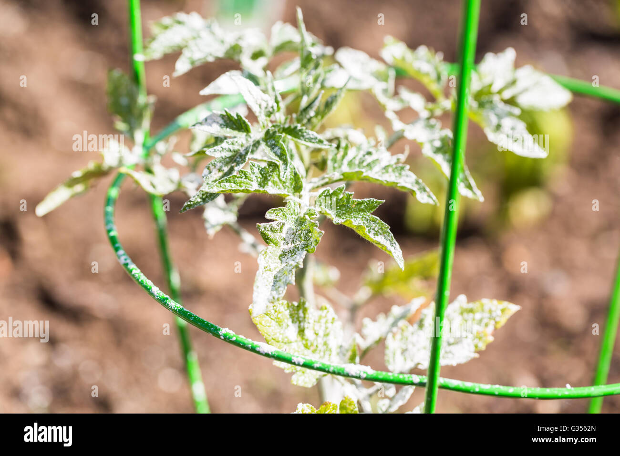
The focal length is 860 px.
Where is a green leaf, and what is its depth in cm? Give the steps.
Location: (454, 334)
Edge pixels: (385, 357), (519, 307)
Span in the image = sqrt((519 - 385)^2 + (357 - 307)^2) = 143 px
Physical span: about 6.6 cm
Distance = focal length * physical span / span in the image = 860 * 6.6 / 143 = 39.7 cm
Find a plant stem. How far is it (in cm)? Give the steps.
Location: (306, 280)
Edge pixels: (306, 253), (310, 306)
Span in the image = sqrt((310 - 306)^2 + (306 - 253)^2) = 53 px
Physical span: about 2.6 cm
Distance = focal length * physical span / span in the image = 860 * 2.6 / 53 = 42.2 cm
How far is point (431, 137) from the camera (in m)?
0.41
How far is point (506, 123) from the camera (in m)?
0.42
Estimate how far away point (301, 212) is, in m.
0.35
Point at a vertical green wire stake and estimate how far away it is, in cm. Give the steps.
Location: (177, 296)
Edge pixels: (152, 195), (202, 411)
Span in the image = sqrt((202 - 152)^2 + (411 - 195)^2) = 222 px
Physical span: about 13.0 cm
Distance = focal length * physical span / span in the image = 860 * 13.0 / 222 = 50.4 cm
